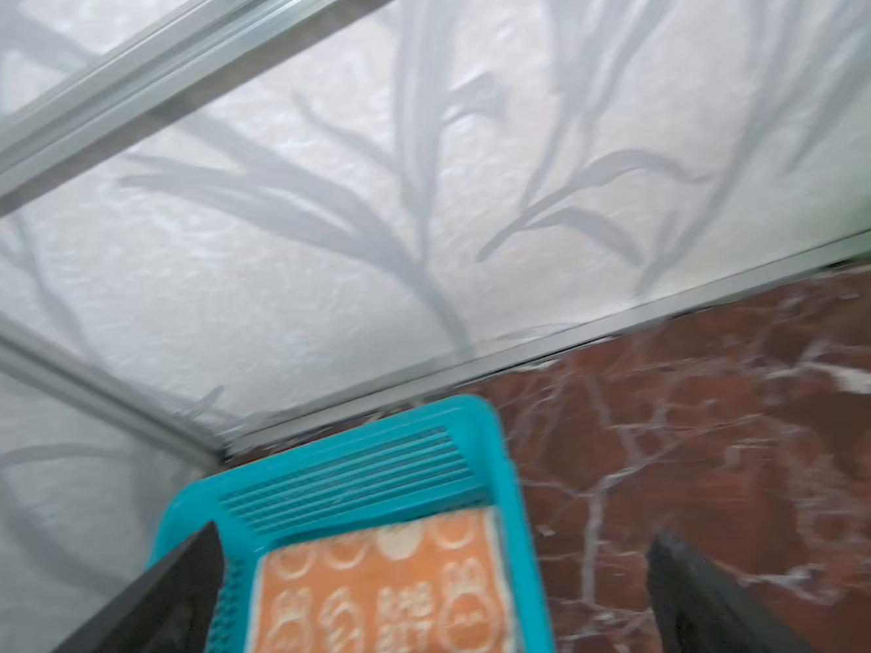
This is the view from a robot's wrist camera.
**Say how far the tool tip is from the orange towel near x=384, y=607. (in centimetres) Reply in plain English.**
36.0 cm away.

**Give me the side offset to the teal basket near x=423, y=463, measured from the fingertips. (in centimetres) Reply in plain English.**
From here, 0.4 cm to the left.

**What's the forward offset of the teal basket near x=423, y=463 from the fingertips along the tool axis? (in centimetres) Reply in plain English.**
About 24.6 cm.

